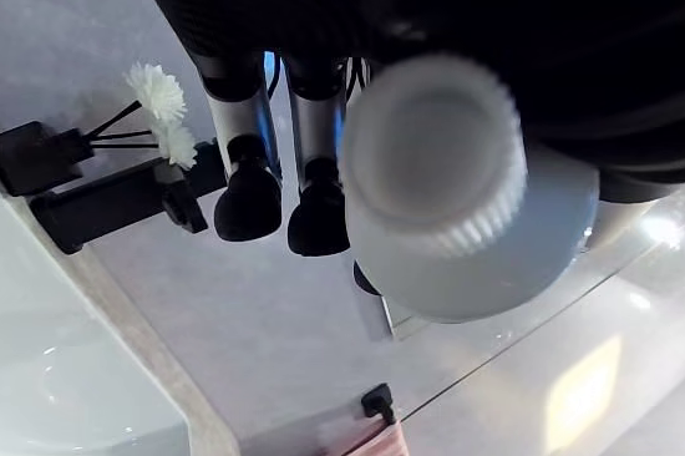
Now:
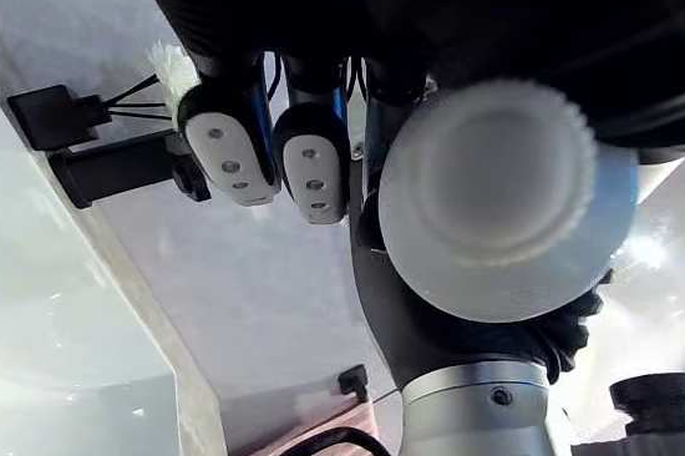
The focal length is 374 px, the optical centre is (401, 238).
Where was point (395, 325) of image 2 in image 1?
moved
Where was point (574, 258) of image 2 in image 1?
moved
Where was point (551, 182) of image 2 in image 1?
moved
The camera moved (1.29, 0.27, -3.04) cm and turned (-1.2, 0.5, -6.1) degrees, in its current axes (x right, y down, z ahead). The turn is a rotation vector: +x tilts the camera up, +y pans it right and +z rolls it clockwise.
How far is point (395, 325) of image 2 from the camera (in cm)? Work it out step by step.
In image 1: it moved, so can't triangulate
Depth by eye ≈ 17.6 cm
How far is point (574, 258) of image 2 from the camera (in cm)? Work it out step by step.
In image 1: it moved, so can't triangulate
Depth by eye ≈ 10.2 cm
